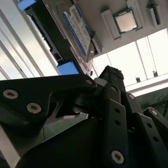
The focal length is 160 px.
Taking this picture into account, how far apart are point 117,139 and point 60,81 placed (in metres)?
0.048

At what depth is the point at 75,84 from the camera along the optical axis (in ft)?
0.339

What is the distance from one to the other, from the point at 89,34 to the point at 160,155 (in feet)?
0.841

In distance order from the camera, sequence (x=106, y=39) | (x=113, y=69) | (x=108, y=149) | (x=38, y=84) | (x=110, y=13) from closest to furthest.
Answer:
(x=108, y=149), (x=38, y=84), (x=113, y=69), (x=110, y=13), (x=106, y=39)

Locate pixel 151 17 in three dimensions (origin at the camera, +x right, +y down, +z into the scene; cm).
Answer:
(11.5, -11.4, 26.9)

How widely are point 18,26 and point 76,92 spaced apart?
284 mm

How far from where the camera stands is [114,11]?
0.286m

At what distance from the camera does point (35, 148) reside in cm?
6.2

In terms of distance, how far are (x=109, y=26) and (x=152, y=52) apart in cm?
10.8

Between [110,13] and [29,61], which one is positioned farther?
[29,61]

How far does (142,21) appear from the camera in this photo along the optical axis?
28.1 centimetres

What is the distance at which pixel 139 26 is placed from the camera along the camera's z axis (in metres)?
0.286

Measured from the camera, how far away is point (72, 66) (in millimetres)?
185

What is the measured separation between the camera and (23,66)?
0.381 m

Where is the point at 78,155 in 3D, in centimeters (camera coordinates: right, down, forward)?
(-0.2, 2.9, 6.6)

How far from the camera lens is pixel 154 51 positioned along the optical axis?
1.063ft

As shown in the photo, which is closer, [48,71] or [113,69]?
[113,69]
